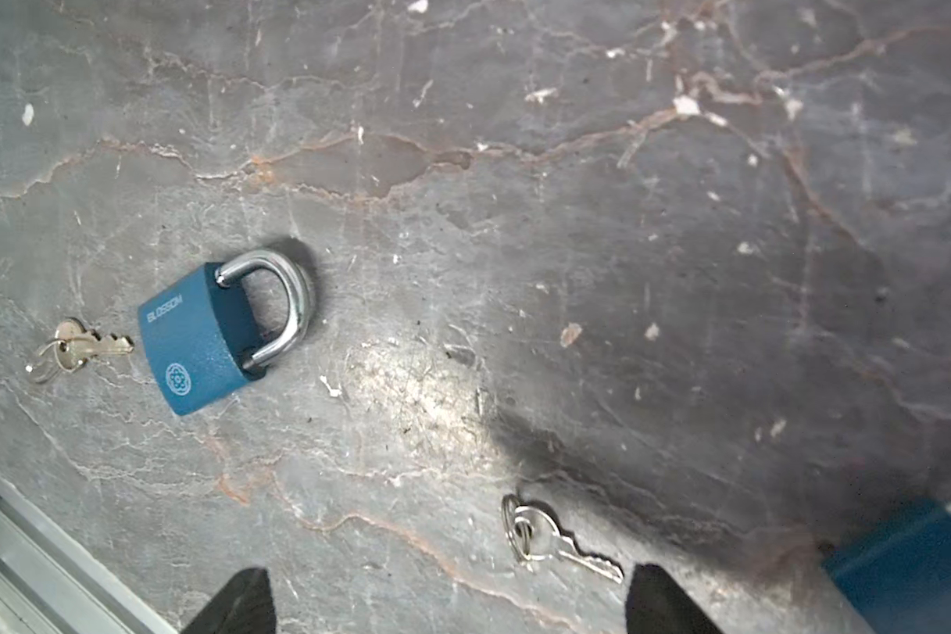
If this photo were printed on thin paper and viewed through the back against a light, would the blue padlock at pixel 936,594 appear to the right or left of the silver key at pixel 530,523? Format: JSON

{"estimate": "left"}

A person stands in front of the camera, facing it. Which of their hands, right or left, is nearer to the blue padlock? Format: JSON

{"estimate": "left"}

